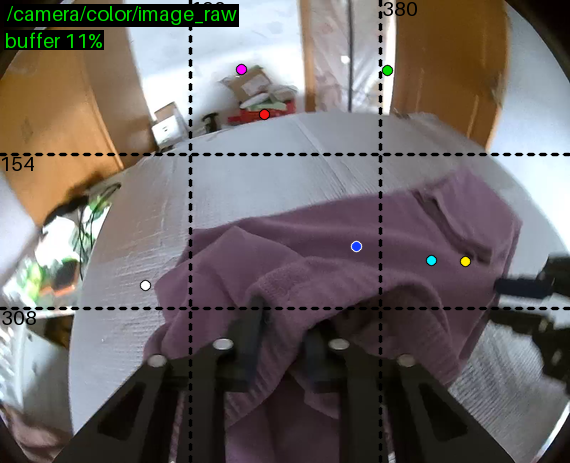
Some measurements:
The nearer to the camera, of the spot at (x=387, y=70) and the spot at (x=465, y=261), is the spot at (x=465, y=261).
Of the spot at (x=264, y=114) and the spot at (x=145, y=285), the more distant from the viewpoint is the spot at (x=264, y=114).
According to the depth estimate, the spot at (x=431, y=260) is 16 centimetres from the camera.
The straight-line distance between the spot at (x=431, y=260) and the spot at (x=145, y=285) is 27 centimetres.
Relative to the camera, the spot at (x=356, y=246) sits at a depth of 17 centimetres.
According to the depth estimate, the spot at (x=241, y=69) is 94 centimetres from the camera.
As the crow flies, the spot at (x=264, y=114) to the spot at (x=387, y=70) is 126 centimetres.
